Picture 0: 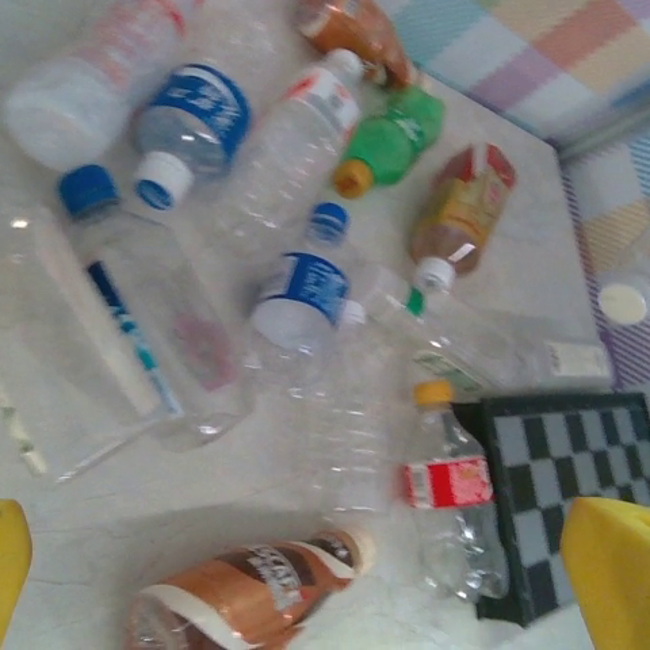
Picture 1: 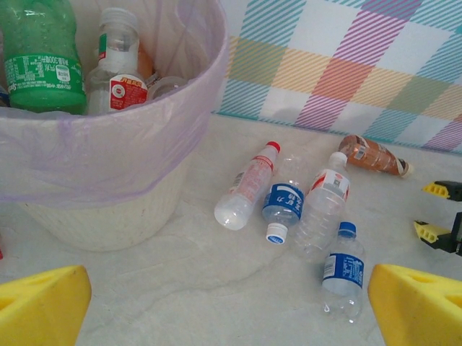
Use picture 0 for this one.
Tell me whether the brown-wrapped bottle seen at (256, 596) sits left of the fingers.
Yes
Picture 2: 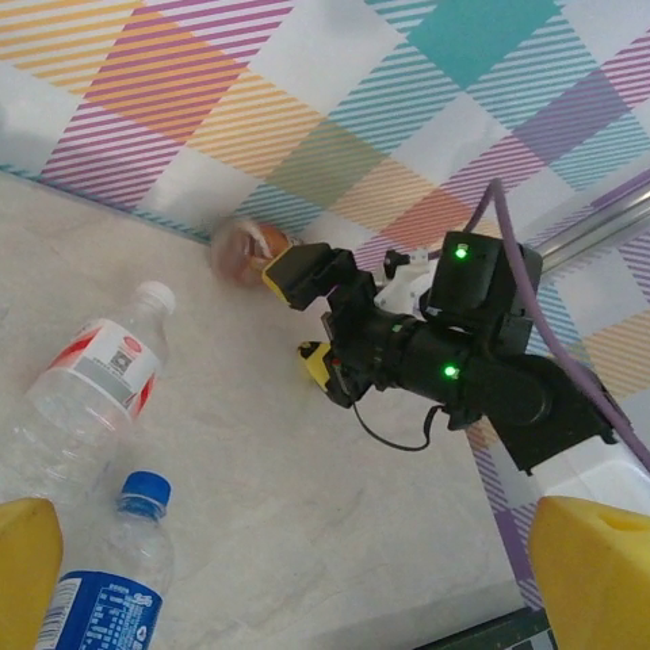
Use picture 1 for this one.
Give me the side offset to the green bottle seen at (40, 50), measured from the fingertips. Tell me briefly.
Close to 15.9 cm left.
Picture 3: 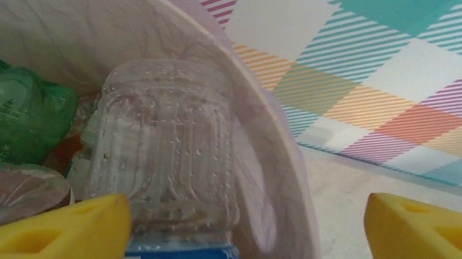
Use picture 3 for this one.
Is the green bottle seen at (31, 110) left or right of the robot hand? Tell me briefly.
Should be left.
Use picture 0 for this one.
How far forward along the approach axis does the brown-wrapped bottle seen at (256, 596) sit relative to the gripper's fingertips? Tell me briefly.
10.9 cm more.
